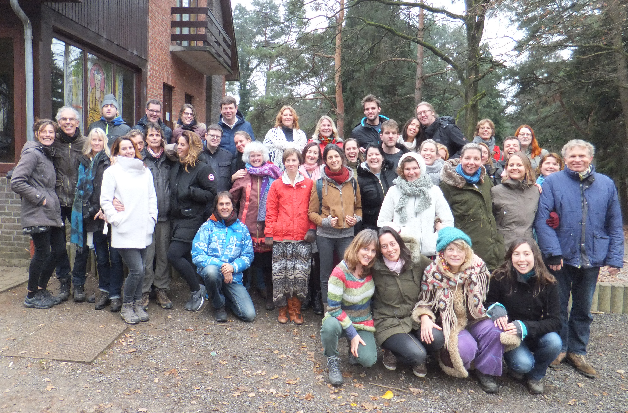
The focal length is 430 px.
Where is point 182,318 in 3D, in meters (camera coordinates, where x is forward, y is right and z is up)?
(4.82, -1.47, -1.25)

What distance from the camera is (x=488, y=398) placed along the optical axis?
349 cm

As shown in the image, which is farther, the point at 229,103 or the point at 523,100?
the point at 523,100

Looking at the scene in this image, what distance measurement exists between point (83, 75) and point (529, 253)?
316 inches

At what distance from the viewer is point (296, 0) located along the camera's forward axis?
1238cm

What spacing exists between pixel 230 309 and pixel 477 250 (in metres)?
2.83

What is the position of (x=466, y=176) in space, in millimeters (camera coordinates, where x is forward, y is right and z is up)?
(4312, 1527, 301)

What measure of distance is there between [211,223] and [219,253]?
355 millimetres

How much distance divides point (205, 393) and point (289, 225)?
1977 millimetres

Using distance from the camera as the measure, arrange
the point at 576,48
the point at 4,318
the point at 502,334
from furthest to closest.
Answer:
1. the point at 576,48
2. the point at 4,318
3. the point at 502,334

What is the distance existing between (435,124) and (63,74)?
20.1 ft

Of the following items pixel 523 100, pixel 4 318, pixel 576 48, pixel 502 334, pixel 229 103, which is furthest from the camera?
pixel 523 100

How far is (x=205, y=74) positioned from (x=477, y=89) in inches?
379

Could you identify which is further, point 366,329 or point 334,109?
point 334,109

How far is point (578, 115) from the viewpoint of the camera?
12109mm

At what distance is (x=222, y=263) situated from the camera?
15.8 ft

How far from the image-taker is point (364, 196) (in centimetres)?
487

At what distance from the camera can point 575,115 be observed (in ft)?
40.0

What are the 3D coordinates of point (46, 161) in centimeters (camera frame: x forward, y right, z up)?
(475, -296, 49)

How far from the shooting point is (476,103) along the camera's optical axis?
1101 cm

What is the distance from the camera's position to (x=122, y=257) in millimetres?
4582

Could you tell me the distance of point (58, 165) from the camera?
4.95 m

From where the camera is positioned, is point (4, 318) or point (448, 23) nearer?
point (4, 318)
